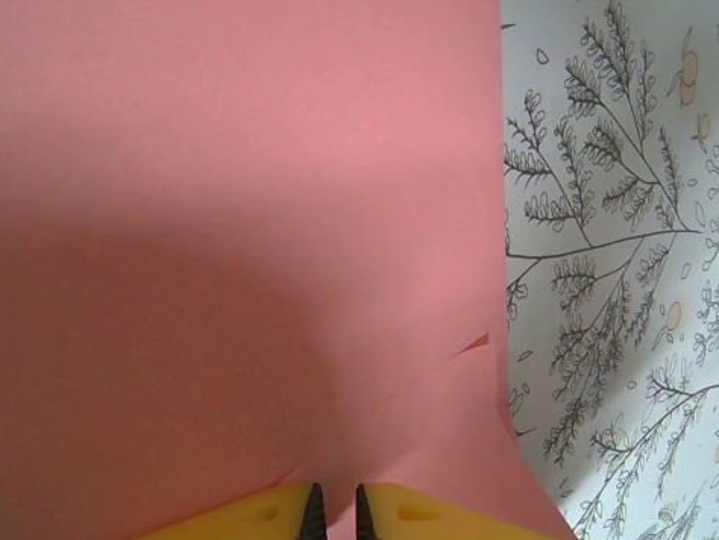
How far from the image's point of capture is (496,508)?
4.96 inches

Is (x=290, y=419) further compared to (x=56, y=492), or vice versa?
(x=290, y=419)

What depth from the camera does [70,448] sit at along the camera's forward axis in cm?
7.8

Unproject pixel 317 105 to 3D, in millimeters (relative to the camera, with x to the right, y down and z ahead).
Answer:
(-7, -26, 94)

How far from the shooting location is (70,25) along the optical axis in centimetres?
7.0

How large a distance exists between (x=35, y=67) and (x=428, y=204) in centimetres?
6.9

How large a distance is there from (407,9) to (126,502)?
94mm

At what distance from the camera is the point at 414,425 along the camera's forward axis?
0.361 feet

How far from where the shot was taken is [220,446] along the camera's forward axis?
93mm

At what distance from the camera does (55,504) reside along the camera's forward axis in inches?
3.07

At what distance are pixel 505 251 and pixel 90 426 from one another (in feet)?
0.266

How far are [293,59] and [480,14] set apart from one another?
0.147 feet

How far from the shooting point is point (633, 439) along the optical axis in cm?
17.5

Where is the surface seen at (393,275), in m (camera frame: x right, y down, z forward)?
(0.006, 0.001, 0.108)

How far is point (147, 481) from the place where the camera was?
86 mm

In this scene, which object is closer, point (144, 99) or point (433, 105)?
point (144, 99)

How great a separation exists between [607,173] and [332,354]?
82 mm

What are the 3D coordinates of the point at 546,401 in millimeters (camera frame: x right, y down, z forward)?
(43, 30, 138)

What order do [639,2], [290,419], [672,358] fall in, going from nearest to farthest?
[290,419] < [639,2] < [672,358]

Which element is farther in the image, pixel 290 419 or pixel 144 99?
pixel 290 419

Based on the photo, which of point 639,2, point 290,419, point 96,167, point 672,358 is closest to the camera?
point 96,167

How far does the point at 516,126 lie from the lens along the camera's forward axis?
0.376 ft

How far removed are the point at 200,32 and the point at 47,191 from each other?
0.098 ft
